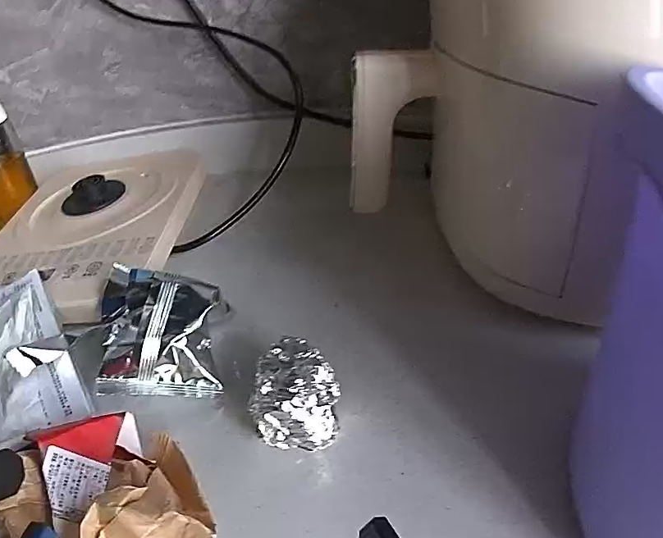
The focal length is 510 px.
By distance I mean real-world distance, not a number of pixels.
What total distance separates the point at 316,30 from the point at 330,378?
0.320 m

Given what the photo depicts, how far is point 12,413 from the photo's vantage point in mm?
201

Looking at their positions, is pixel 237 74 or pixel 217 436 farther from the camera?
pixel 237 74

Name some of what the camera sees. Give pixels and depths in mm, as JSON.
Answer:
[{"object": "cream air fryer", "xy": [574, 75], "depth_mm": 199}, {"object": "foil ball", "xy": [296, 403], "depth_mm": 198}, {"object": "silver foil packet", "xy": [159, 339], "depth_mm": 234}, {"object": "beige induction cooker", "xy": [90, 216], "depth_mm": 364}, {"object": "crumpled brown paper bag", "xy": [139, 535], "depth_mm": 145}]

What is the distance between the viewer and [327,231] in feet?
1.208

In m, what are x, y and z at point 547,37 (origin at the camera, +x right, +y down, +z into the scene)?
(0.102, -0.108, 0.196)

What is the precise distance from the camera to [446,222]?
12.79 inches

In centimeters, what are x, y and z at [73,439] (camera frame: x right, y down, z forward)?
(-10.4, 6.8, 17.6)

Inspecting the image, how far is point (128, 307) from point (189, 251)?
11.3 centimetres

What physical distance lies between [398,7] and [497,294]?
257 millimetres

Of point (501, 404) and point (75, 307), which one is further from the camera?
point (75, 307)

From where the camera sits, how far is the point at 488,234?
279mm

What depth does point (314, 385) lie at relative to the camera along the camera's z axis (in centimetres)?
20.2

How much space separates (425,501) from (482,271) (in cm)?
14.5

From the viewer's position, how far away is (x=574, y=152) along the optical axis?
21.9cm

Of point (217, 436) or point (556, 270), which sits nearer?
point (217, 436)

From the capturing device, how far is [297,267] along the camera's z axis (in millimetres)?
332

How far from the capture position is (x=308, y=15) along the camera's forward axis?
0.395 m
